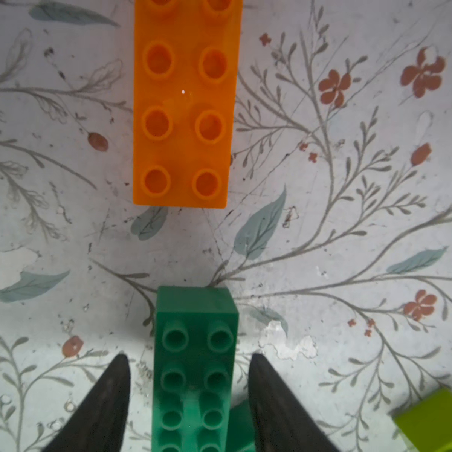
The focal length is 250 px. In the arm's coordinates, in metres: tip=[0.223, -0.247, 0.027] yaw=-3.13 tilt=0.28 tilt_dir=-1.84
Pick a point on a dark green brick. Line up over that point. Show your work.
Dark green brick: pixel (195, 372)
Where the gripper would land: (193, 366)
Error right in the picture ≈ 0.001 m
Error up in the picture ≈ -0.001 m
Picture right, in the arm's axes = (cos(yaw), sin(yaw)) = (cos(-3.13), sin(-3.13)) = (-1.000, -0.012)
Picture up, in the arm's axes = (-sin(yaw), cos(yaw)) = (0.012, -1.000)
Move = error right × picture right + error up × picture up = 0.001 × (-1.000, -0.012) + (-0.001) × (0.012, -1.000) = (-0.001, 0.001) m
New position = tip + move = (0.223, -0.247) + (-0.001, 0.001) = (0.222, -0.246) m
Distance to move = √((-0.001)² + 0.001²) = 0.001 m
Lined up already (within 0.02 m)? 0.001 < 0.02, so yes
